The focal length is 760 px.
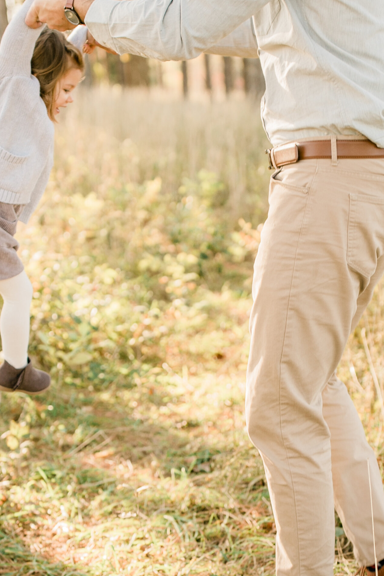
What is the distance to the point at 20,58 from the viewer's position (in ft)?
8.76

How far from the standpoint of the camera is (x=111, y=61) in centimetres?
3031

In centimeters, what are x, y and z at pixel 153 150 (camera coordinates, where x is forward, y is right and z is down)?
(868, -44, -157)

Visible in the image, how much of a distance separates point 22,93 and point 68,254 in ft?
9.43

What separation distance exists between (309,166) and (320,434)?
2.66ft

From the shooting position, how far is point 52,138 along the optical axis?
2.80 metres

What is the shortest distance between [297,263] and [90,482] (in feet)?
5.93

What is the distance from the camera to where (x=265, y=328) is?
2.22 m

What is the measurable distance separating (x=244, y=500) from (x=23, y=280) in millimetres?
1348

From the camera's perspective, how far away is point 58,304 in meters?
4.56

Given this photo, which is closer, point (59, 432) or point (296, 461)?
point (296, 461)

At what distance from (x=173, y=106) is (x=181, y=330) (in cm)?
794

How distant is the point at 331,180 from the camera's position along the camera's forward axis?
6.92 feet

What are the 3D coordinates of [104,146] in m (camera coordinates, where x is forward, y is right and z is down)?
(7.89, -0.92, -1.48)

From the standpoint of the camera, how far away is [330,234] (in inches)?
83.7

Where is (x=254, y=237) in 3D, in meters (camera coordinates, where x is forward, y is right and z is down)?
(6.39, 0.52, -0.42)

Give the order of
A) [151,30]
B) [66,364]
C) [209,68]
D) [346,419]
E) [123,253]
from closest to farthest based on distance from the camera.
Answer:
1. [151,30]
2. [346,419]
3. [66,364]
4. [123,253]
5. [209,68]

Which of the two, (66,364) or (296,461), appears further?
(66,364)

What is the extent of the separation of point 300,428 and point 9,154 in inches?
55.6

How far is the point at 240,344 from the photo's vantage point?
198 inches

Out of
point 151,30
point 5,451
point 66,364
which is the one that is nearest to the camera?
point 151,30

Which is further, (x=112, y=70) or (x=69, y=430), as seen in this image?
(x=112, y=70)

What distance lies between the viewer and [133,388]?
14.8 ft
